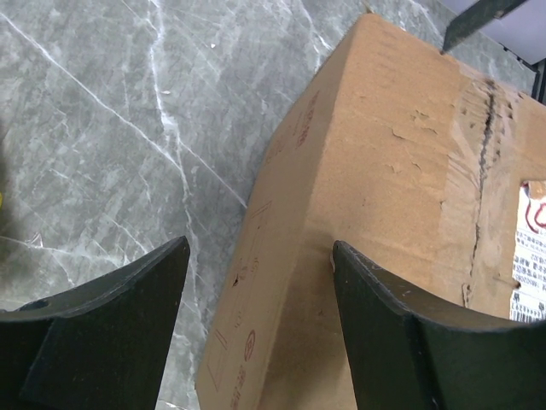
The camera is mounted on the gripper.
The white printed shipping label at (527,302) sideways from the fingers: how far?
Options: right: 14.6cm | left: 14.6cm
right: 14.6cm
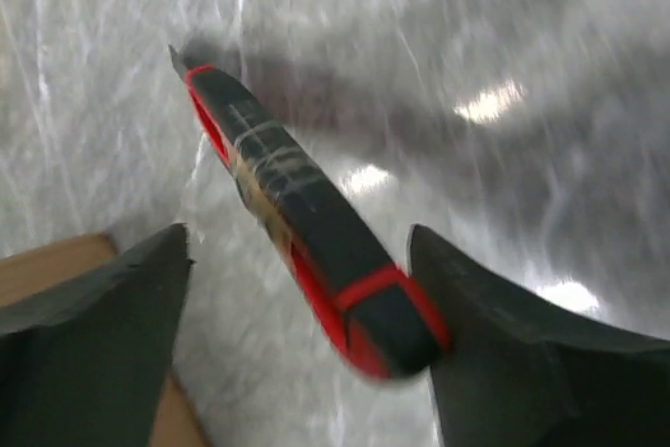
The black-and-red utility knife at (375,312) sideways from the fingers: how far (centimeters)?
right: 1.8cm
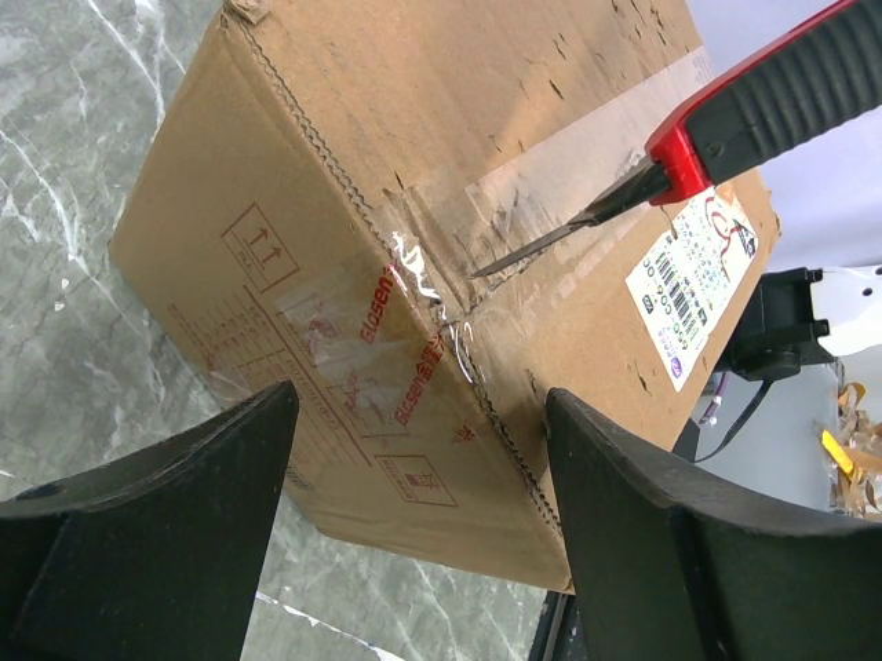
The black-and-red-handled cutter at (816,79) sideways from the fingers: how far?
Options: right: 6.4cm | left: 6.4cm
right: 6.4cm
